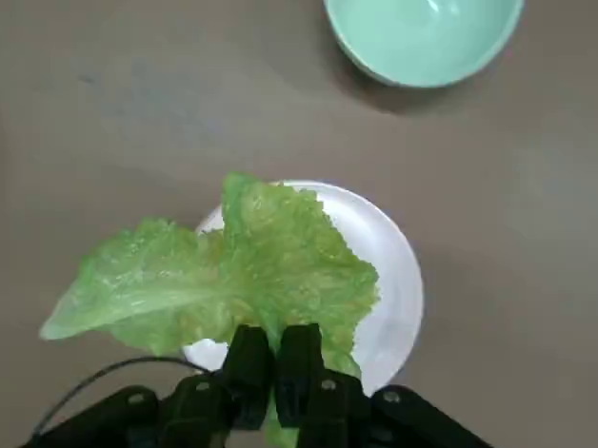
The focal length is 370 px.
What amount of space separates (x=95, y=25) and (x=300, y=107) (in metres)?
0.154

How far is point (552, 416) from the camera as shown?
31.1 cm

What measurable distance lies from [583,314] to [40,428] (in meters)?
0.448

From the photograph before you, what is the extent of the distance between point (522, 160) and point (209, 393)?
0.287m

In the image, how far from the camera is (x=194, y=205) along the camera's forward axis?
0.277 m

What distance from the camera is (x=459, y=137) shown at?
279 mm

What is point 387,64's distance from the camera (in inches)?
9.62

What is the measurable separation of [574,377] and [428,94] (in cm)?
26.8

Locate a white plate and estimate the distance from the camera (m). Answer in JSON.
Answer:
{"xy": [400, 282], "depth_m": 0.281}

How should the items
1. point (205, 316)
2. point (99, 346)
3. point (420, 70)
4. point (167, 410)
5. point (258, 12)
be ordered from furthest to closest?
point (99, 346)
point (258, 12)
point (420, 70)
point (205, 316)
point (167, 410)

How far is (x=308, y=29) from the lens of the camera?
265 millimetres

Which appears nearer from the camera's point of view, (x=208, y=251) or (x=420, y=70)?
(x=208, y=251)

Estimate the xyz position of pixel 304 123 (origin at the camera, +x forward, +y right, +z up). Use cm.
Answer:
(27.3, 0.4, 7.5)

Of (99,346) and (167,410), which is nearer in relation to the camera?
(167,410)

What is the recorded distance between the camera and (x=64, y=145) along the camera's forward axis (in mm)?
268

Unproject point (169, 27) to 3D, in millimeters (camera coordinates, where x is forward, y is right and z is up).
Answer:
(261, -91, 140)

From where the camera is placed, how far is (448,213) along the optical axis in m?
0.286

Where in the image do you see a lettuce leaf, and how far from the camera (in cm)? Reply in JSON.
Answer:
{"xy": [231, 277], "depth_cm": 14.9}

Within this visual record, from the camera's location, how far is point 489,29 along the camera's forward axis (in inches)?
9.44
